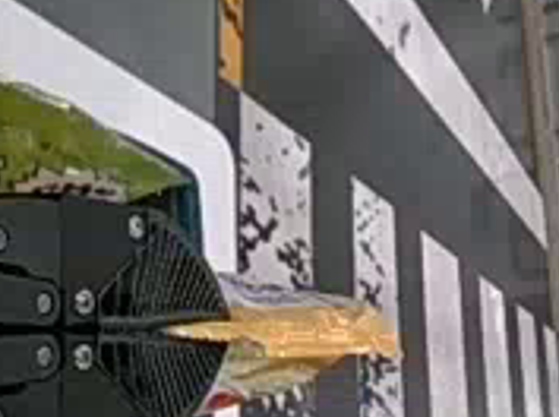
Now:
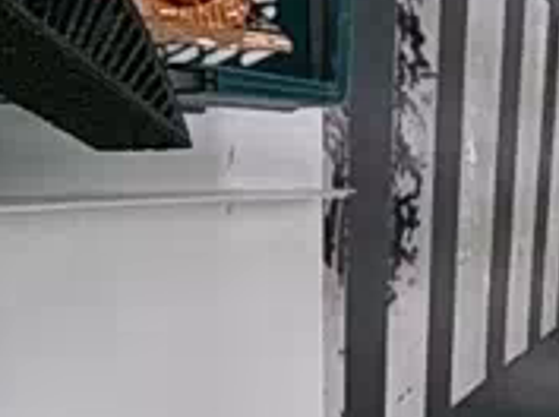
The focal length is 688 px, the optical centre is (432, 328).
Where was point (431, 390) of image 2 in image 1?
out of view
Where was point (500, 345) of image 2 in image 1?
out of view
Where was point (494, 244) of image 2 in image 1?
out of view
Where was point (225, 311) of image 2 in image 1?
out of view
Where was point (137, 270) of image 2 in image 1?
out of view
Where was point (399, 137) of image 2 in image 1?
out of view
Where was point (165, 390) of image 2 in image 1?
out of view
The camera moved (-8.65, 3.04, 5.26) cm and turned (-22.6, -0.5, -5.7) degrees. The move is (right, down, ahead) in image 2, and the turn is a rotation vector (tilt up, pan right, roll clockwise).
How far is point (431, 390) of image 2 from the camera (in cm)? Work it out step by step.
In image 1: out of view, so can't triangulate
Depth by eye: about 312.6 cm
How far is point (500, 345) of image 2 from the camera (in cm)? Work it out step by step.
In image 1: out of view, so can't triangulate
Depth by eye: about 409.1 cm
